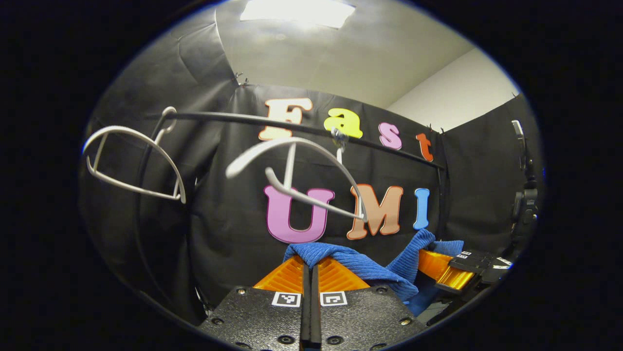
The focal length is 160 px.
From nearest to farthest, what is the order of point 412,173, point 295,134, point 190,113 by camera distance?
point 190,113
point 295,134
point 412,173

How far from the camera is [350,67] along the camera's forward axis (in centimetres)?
135.5

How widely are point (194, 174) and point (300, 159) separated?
1.563 feet

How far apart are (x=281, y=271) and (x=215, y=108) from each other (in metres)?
0.78

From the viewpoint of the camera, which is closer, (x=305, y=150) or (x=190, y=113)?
(x=190, y=113)

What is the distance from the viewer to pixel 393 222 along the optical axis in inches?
27.91

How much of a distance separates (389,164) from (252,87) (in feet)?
3.25

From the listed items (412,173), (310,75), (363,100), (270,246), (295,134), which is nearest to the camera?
(270,246)

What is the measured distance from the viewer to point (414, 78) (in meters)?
1.31

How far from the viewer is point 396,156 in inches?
32.66

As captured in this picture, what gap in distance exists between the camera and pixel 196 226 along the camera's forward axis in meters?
0.50

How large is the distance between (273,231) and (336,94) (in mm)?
2073

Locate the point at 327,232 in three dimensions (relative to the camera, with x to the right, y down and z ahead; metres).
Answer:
(0.071, 0.276, 0.652)

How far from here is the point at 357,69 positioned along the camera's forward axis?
138.5cm

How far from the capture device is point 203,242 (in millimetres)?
488

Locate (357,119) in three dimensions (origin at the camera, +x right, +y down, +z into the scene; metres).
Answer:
(0.273, -0.391, 0.824)

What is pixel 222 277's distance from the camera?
1.485ft

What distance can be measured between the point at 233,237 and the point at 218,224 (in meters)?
0.09

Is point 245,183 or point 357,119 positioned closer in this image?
point 245,183

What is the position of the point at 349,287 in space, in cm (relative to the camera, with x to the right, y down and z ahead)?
(2.5, 8.0, 7.5)

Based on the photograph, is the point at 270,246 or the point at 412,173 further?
the point at 412,173

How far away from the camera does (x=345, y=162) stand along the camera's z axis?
29.23 inches

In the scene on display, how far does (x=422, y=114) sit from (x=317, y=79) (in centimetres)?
139.7
